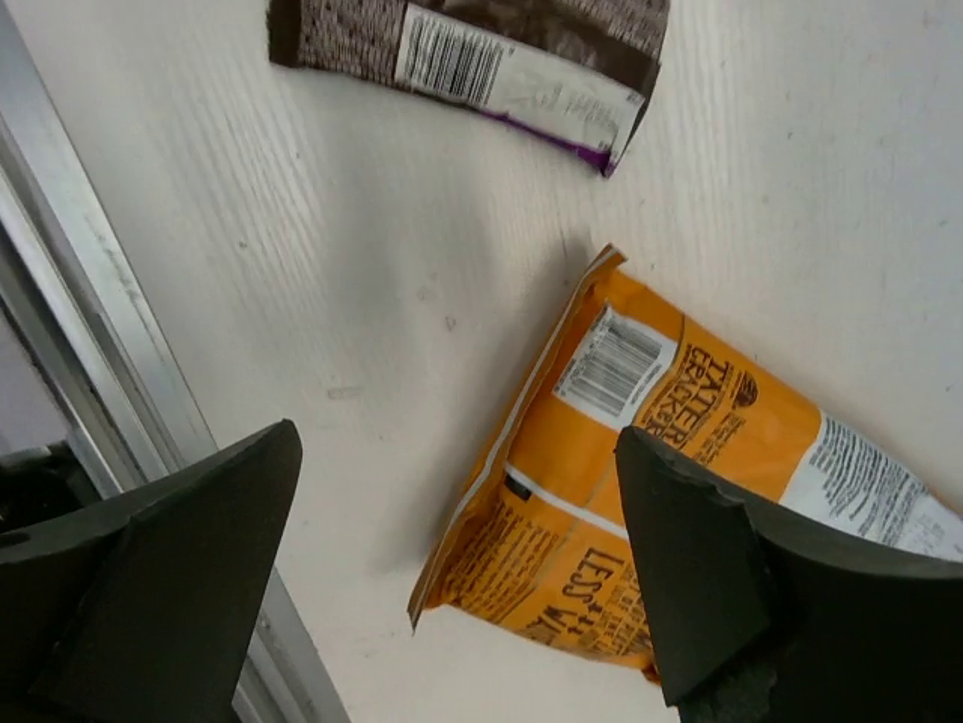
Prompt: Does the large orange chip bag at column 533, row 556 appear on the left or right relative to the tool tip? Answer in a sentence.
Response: Relative to the gripper, the large orange chip bag at column 533, row 556 is on the right.

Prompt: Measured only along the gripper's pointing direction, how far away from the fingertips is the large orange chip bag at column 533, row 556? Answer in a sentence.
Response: In the gripper's forward direction, the gap from the tips to the large orange chip bag at column 533, row 556 measures 0.6 centimetres.

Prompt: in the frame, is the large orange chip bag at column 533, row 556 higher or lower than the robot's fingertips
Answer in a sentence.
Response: In the frame, the large orange chip bag at column 533, row 556 appears lower than the robot's fingertips.

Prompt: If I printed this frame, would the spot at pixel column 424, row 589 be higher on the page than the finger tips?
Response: No.

